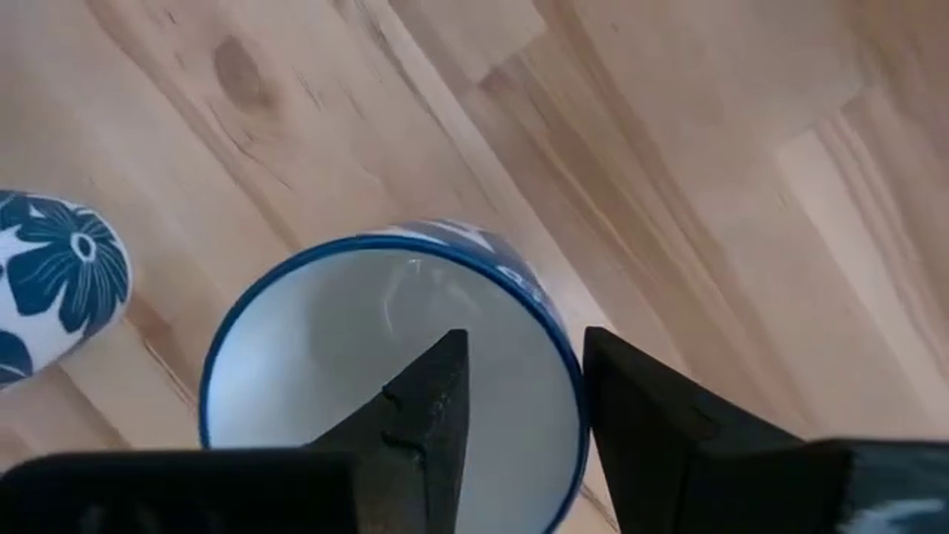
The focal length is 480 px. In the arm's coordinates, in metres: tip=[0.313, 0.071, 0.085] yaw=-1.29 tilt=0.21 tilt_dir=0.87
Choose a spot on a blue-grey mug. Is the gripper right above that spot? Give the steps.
Blue-grey mug: pixel (341, 316)
Where the gripper would land: (530, 349)
Offset right in the image: about -0.041 m
Offset up in the image: about 0.008 m
Image right, in the arm's axes = (cos(yaw), sin(yaw)) = (cos(-1.29), sin(-1.29)) = (0.277, -0.961)
Image up, in the arm's axes = (-sin(yaw), cos(yaw)) = (0.961, 0.277)
Move = offset right * image right + offset up * image up = -0.041 * (0.277, -0.961) + 0.008 * (0.961, 0.277) = (-0.004, 0.042) m
Goal = tip + move = (0.313, 0.071) + (-0.004, 0.042) = (0.309, 0.113) m
Length of the move = sqrt((-0.004)^2 + 0.042^2) = 0.042 m
Lined up (within 0.02 m)? 0.042 >= 0.02, so no
